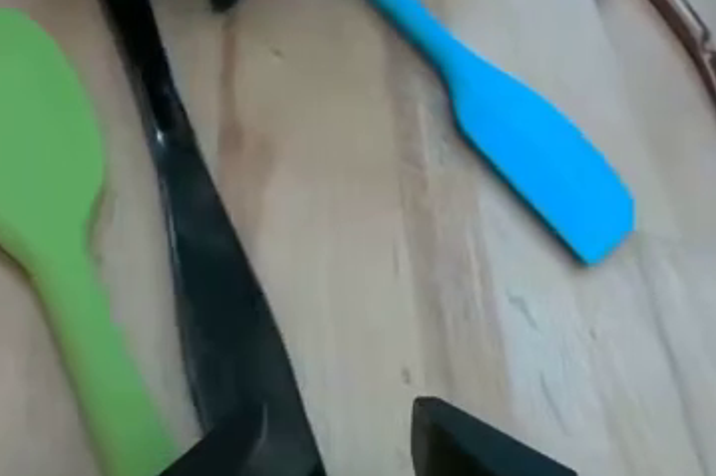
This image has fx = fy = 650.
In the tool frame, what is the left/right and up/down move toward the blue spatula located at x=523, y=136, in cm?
right 6.1 centimetres, up 3.9 centimetres
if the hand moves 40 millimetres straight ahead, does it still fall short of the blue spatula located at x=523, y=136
yep
